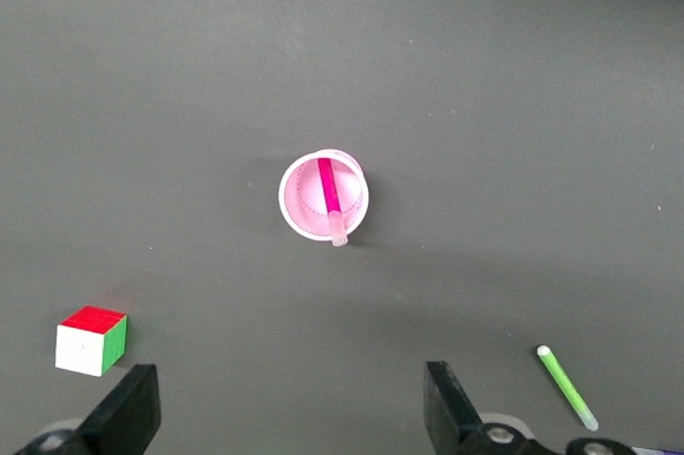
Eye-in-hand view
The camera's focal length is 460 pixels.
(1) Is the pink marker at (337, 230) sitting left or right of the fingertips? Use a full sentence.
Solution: In this image, the pink marker at (337, 230) sits on the gripper's right.
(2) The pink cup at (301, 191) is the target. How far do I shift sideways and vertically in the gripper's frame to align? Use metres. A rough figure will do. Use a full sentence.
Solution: Aligning the claw with the pink cup at (301, 191) in the gripper's own frame takes 0.01 metres left and 0.06 metres up.
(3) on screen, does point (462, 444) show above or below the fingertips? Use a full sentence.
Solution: In the 2D image, point (462, 444) is below the fingertips.
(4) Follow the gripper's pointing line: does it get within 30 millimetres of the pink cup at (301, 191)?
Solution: no
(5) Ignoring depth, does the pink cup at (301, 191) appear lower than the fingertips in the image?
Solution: No.
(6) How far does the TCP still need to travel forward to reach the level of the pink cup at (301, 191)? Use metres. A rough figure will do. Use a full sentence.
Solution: In the pointing direction, the distance still to close between the jaws and the pink cup at (301, 191) is 0.38 metres.
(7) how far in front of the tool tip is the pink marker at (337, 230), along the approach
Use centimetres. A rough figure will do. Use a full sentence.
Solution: Looking down the gripper's axis, the fingertips are behind the pink marker at (337, 230) by 30 centimetres.
